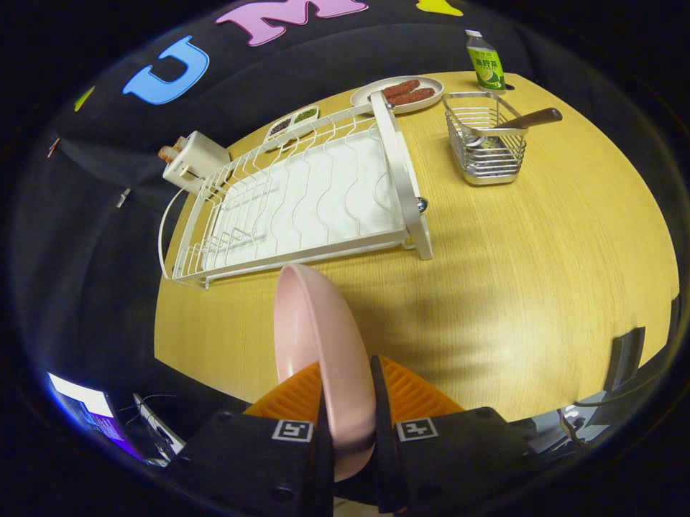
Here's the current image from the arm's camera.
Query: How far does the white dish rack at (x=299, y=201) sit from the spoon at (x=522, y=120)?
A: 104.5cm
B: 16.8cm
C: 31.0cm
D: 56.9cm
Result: C
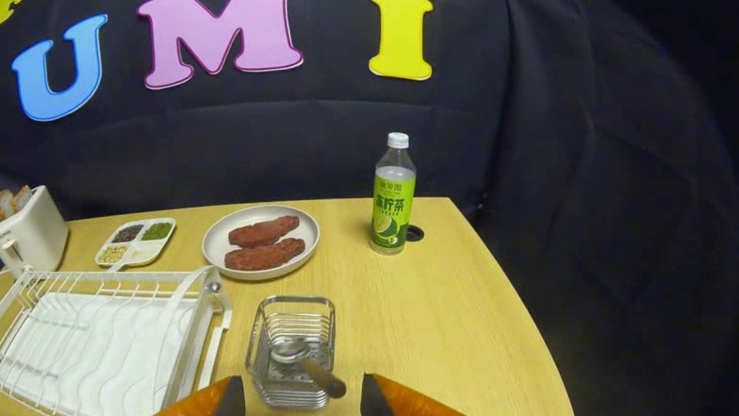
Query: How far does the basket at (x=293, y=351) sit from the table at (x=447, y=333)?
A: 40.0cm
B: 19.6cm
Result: B
